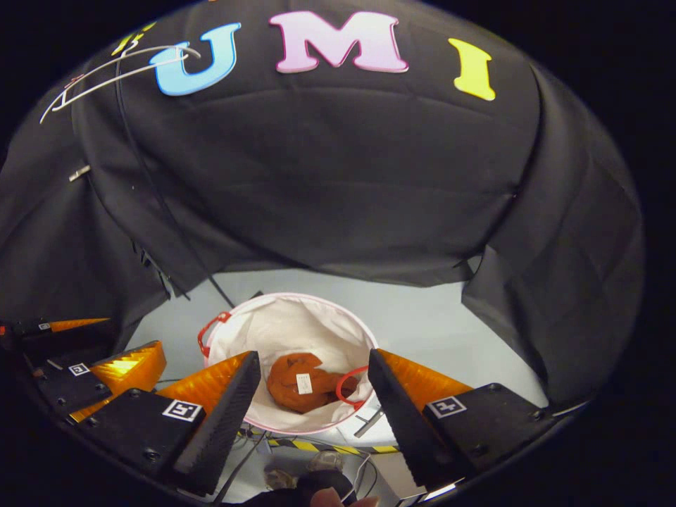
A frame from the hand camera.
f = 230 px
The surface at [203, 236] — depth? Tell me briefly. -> Somewhere near 90 centimeters.
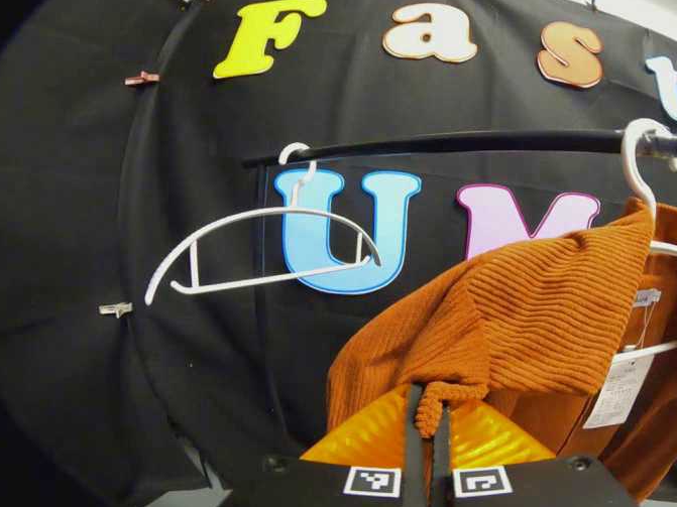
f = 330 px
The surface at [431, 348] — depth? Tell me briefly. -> Somewhere near 13 centimeters.
